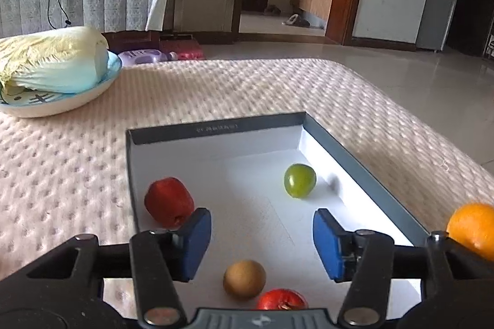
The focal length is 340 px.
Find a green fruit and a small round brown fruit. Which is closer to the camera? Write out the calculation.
Green fruit: pixel (299, 179), depth: about 26.6 cm
Small round brown fruit: pixel (244, 279), depth: about 17.8 cm
Depths: 17.8 < 26.6
Closer to the camera: small round brown fruit
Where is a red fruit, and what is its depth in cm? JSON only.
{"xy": [169, 201], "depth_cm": 22.0}
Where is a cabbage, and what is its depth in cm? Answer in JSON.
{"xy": [69, 59], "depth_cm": 34.0}
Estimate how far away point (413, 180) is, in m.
0.322
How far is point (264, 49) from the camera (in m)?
2.275
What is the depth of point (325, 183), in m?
0.297
